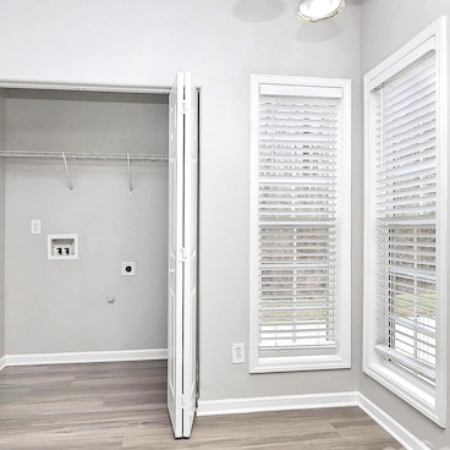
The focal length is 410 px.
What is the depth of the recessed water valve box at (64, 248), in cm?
367.4
